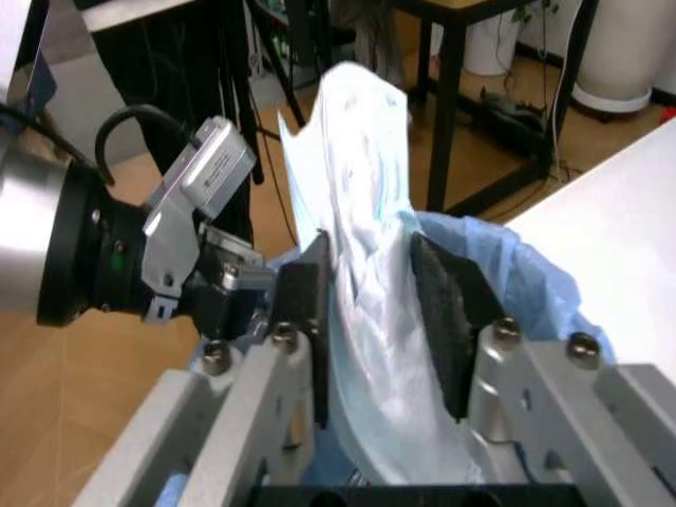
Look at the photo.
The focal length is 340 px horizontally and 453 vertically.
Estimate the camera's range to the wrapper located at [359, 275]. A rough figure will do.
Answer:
~13 cm
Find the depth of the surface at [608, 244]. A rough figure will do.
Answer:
~43 cm
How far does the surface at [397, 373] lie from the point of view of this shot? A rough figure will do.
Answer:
~13 cm
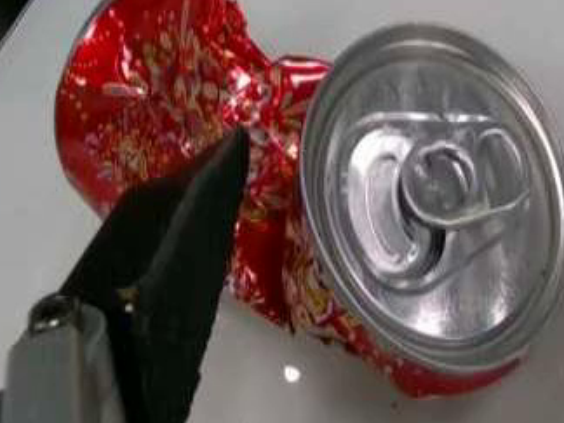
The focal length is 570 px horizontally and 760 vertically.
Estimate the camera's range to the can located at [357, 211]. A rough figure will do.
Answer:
~12 cm
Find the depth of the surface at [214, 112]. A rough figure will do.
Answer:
~16 cm
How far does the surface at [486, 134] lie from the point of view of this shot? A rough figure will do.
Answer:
~11 cm
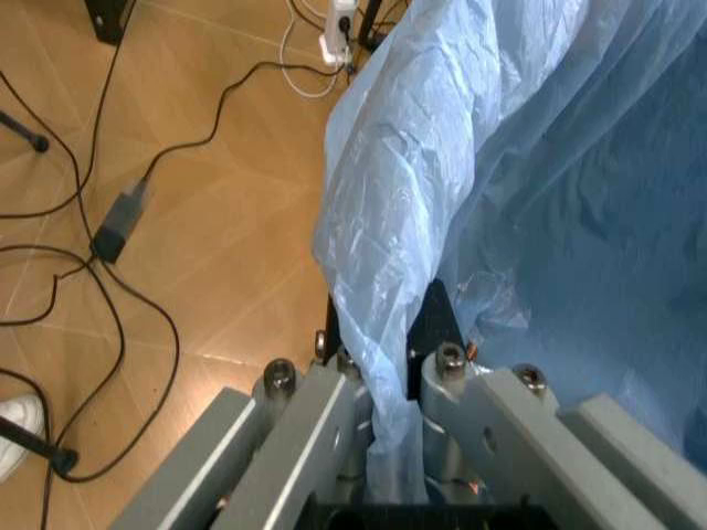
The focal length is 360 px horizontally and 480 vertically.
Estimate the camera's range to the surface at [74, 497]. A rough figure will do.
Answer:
~68 cm
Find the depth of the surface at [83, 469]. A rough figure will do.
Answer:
~70 cm
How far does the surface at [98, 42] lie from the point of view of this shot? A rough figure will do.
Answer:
~103 cm
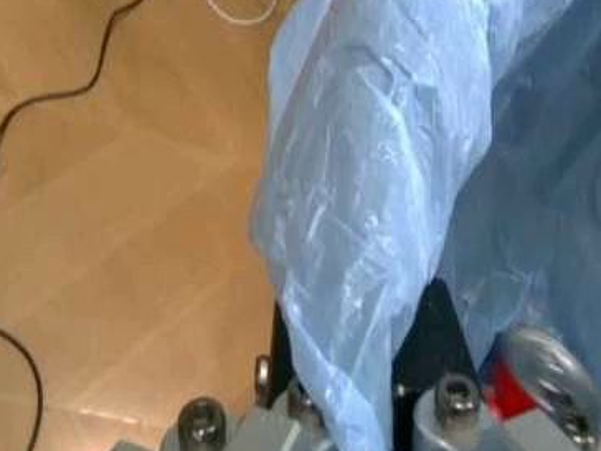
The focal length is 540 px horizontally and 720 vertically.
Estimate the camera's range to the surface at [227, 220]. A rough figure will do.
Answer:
~99 cm
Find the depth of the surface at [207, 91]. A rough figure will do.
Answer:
~108 cm
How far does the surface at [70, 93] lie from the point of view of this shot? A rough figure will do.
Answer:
~101 cm
